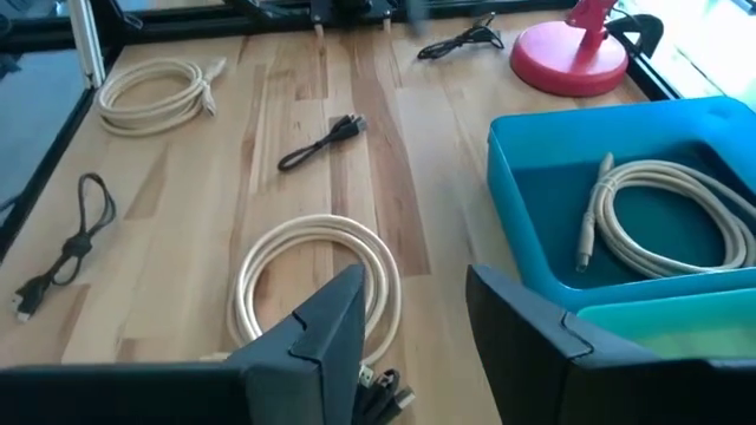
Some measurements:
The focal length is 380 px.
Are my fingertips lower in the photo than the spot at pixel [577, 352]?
no
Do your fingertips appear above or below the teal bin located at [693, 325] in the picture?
above
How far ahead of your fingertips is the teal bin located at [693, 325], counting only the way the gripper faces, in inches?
5.9 inches
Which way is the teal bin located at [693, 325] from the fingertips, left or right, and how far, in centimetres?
right 23.0 centimetres
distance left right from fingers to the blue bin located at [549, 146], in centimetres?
right 16.1 centimetres
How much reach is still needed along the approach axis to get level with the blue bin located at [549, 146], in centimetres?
30.4 centimetres
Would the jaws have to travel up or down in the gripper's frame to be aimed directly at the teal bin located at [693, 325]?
down
